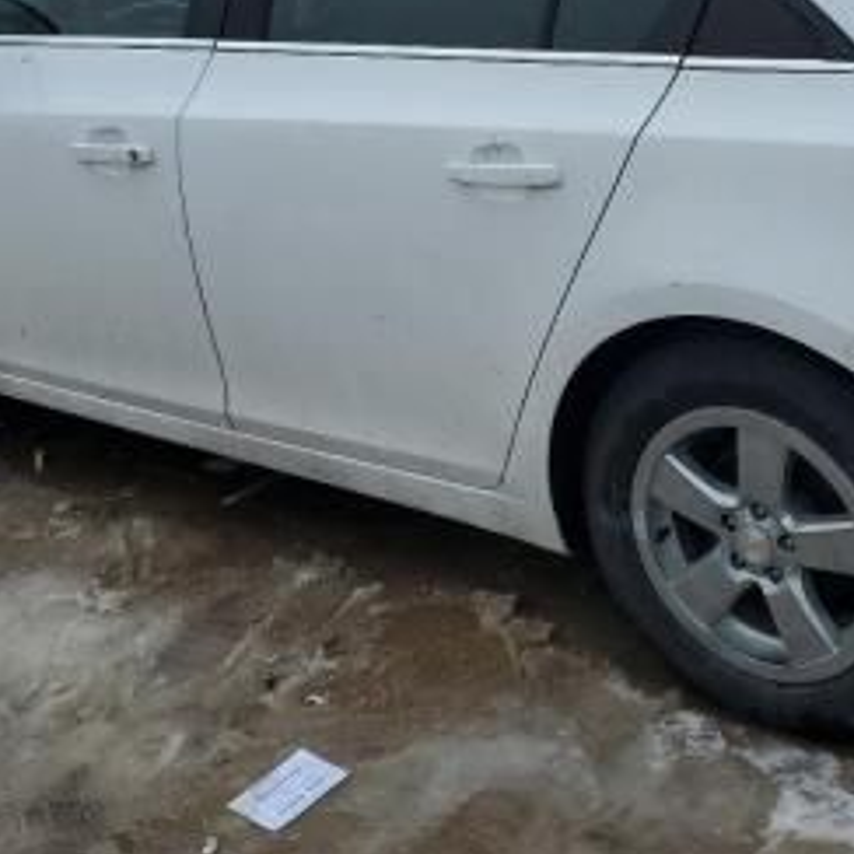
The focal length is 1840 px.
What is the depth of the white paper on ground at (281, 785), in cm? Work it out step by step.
Edges: (247, 823), (326, 758)
Physical size ≈ 16.9 cm
Size in the image = √((326 − 247)² + (823 − 758)²) = 102 px
Depth = focal length × physical size / size in the image = 1840 × 16.9 / 102 = 304.9 cm
